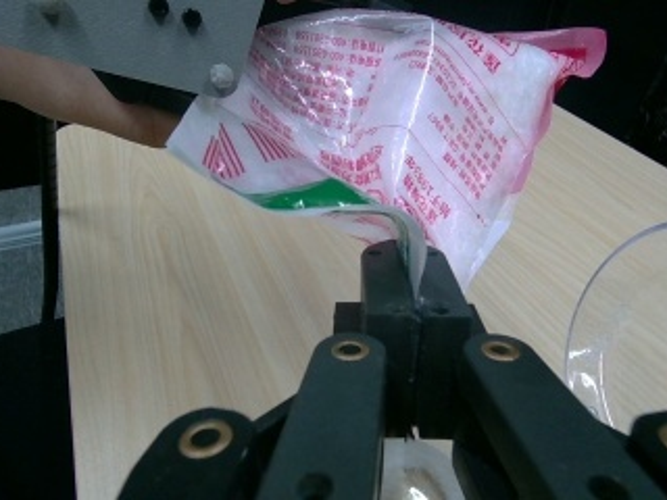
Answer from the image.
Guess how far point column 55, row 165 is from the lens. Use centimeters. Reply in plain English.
Looking through the camera, point column 55, row 165 is about 36 centimetres away.
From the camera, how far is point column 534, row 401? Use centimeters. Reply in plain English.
The picture puts point column 534, row 401 at a depth of 6 centimetres.
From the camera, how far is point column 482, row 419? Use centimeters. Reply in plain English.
From the viewpoint of this photo, point column 482, row 419 is 6 centimetres away.
